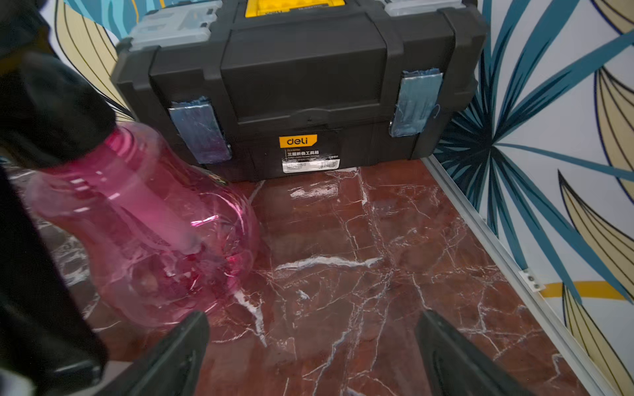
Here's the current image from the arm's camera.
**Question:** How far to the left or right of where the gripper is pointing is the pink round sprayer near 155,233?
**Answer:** 4.7 inches left

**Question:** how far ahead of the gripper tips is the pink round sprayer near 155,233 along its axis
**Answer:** 2.9 inches

